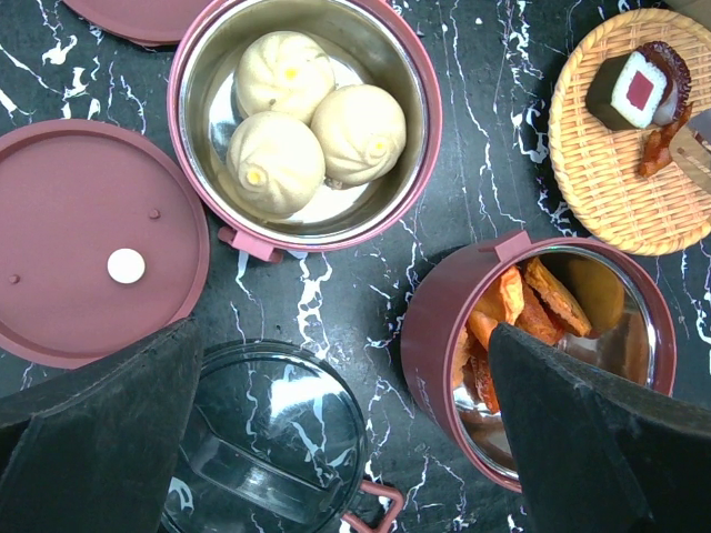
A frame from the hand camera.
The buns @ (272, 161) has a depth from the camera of 25.6 cm.
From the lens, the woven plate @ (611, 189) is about 35.9 cm away.
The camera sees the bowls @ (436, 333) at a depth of 27.1 cm.
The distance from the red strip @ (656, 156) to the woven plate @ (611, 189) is 3.9 cm.
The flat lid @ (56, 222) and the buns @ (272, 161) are 13.9 cm apart.
